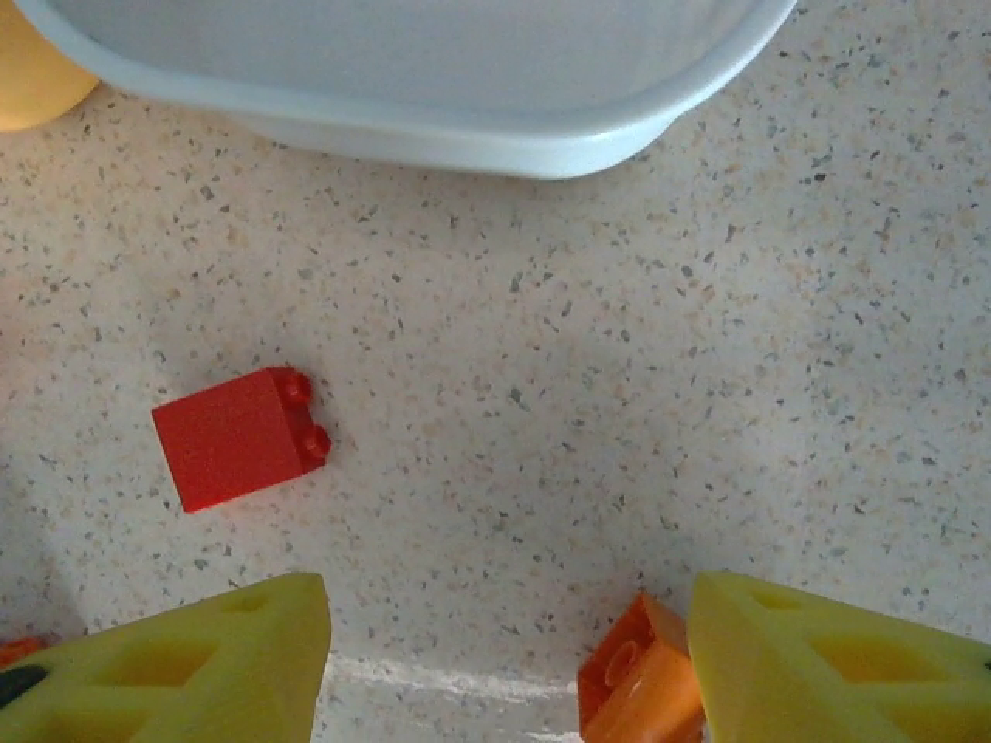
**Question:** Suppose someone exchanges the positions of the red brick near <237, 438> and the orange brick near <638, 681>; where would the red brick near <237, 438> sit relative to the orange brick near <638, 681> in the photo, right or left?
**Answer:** Right

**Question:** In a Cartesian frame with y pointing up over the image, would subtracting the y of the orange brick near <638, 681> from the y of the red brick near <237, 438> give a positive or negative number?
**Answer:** Positive

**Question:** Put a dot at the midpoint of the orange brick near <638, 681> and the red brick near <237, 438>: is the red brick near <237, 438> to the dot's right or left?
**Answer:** Left

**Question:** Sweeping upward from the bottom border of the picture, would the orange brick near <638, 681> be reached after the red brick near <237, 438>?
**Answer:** No

